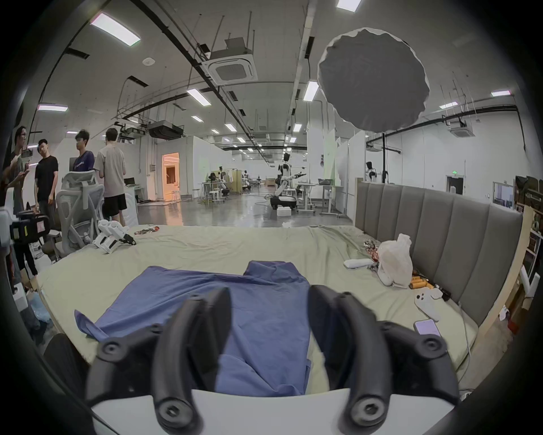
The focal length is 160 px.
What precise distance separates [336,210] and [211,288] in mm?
4133

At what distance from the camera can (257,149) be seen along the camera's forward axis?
714.9 cm

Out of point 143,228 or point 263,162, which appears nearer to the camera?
point 143,228

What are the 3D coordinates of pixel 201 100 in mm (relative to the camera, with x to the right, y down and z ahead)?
(-2161, -3594, 3764)

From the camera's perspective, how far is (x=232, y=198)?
6.384 metres

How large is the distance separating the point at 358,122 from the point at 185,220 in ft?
12.399

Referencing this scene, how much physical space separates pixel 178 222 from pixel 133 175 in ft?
16.827

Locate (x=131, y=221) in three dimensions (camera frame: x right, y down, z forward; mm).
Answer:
(-2471, 66, 2140)

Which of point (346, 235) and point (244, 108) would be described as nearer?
point (346, 235)

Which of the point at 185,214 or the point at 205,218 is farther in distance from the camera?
the point at 185,214

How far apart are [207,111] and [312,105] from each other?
189.62 inches

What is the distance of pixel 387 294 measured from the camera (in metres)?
0.414

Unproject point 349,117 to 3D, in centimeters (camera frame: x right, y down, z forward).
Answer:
(61.9, -79.7, 101.5)

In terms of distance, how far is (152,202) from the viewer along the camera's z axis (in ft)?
19.630

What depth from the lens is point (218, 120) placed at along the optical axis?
6.707 meters

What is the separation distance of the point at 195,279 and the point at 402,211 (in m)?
0.959

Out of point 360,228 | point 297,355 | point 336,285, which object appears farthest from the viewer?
point 360,228

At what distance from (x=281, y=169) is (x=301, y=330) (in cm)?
414.6

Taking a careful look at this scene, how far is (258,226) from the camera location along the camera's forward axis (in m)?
3.028

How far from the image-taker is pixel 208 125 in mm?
6720

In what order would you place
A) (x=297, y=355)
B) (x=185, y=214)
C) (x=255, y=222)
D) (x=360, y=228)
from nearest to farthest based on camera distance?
(x=297, y=355) < (x=360, y=228) < (x=255, y=222) < (x=185, y=214)

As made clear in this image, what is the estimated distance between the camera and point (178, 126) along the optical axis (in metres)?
5.989

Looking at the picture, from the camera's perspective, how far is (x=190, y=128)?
6.504 metres
